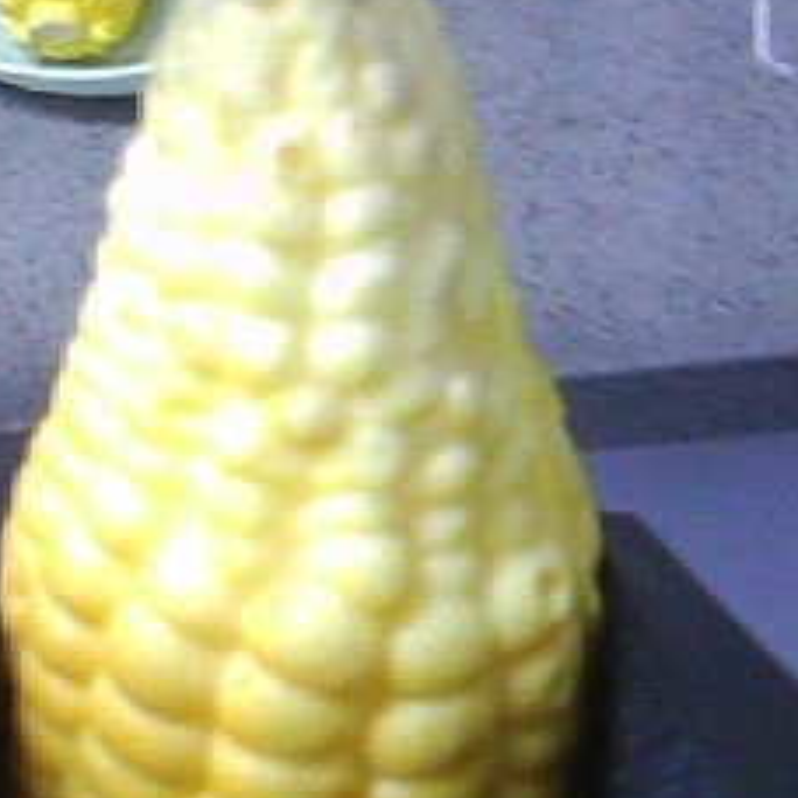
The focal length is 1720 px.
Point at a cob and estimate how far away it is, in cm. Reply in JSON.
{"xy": [302, 547], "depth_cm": 9.0}
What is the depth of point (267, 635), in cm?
8.9
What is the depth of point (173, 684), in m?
0.091
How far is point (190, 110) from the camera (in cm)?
9.4
